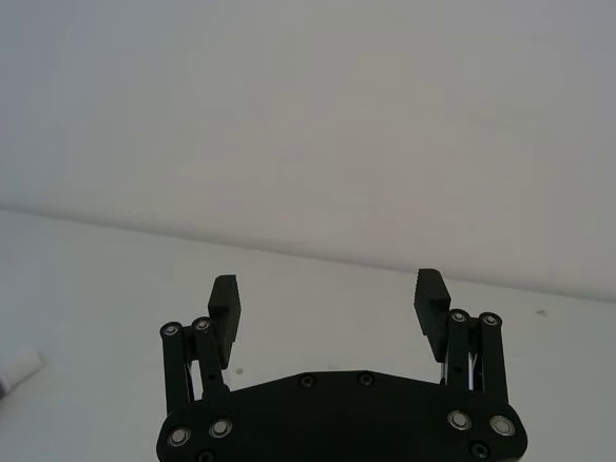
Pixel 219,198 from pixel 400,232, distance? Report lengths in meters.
Approx. 0.208 m

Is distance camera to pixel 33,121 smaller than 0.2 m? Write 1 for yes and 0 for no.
0

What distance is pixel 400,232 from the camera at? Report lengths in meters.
Approx. 0.441 m

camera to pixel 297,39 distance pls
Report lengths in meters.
Approx. 0.371 m

